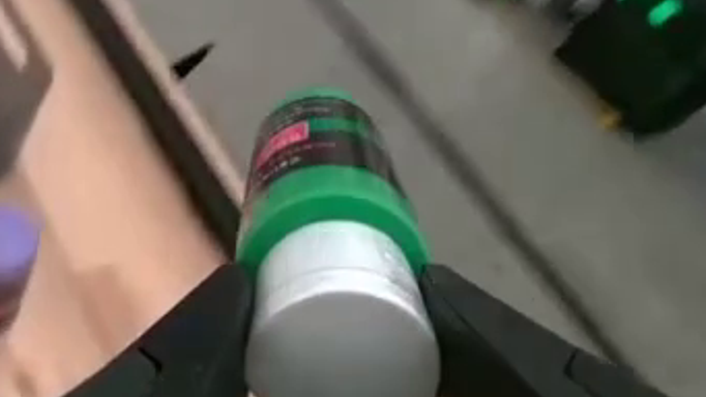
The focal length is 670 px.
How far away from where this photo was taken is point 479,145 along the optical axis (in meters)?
2.231

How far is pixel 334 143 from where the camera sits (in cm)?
13.1

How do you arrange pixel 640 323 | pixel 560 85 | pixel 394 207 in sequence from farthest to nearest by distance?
pixel 560 85 → pixel 640 323 → pixel 394 207

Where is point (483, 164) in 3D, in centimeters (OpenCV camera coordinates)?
(40.1, -11.0, 218.5)

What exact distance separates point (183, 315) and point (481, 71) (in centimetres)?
250.8

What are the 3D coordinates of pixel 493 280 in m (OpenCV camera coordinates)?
(0.375, 0.221, 1.906)

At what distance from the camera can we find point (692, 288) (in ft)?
7.755

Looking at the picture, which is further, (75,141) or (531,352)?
(75,141)

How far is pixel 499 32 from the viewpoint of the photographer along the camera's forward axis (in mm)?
2742

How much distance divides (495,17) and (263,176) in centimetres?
282.3

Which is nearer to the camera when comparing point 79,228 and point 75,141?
point 79,228

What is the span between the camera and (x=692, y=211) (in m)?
2.652

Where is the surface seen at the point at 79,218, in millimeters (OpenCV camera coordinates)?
(-169, 12, 400)

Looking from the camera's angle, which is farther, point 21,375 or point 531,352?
point 21,375

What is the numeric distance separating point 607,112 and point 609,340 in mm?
1105

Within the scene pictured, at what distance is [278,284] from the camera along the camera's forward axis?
9.4cm

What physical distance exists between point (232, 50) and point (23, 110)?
1.607m

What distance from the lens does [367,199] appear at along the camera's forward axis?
11.0cm

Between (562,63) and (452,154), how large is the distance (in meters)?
0.980

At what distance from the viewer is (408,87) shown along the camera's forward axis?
222.2 centimetres

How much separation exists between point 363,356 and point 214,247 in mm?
362

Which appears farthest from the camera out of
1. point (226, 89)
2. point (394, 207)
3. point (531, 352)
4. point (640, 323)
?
point (640, 323)

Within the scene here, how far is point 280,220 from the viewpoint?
0.359 ft
